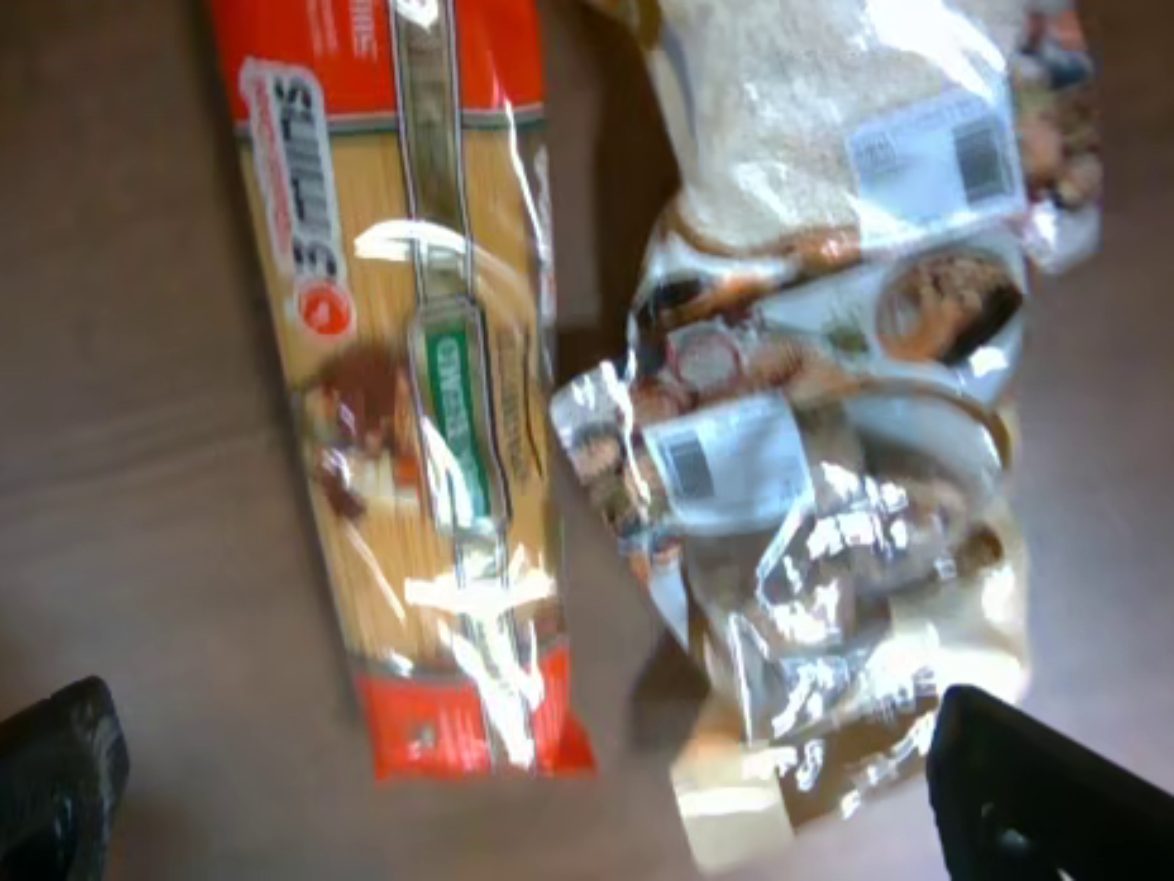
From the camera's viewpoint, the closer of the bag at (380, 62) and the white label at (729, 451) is the bag.
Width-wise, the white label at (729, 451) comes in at 47 mm.
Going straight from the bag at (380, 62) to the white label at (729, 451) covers 159 mm.
